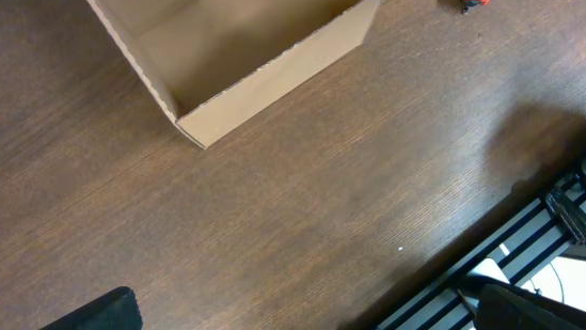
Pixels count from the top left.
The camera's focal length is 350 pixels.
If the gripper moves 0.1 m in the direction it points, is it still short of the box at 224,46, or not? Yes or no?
yes
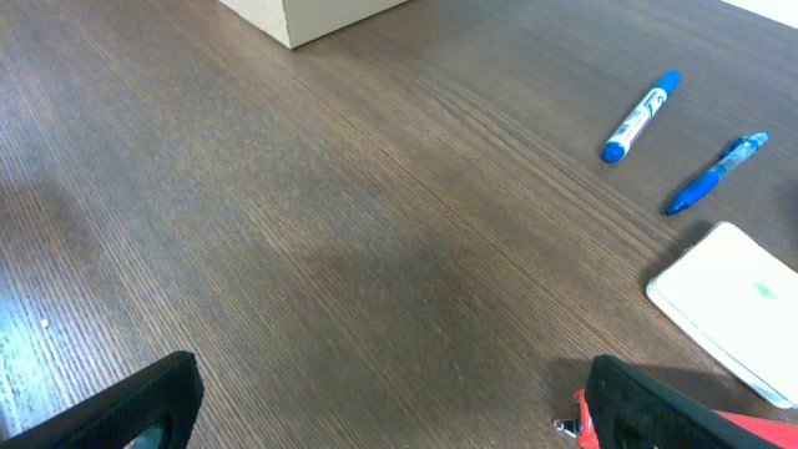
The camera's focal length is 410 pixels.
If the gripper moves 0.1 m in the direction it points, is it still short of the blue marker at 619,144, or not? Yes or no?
yes
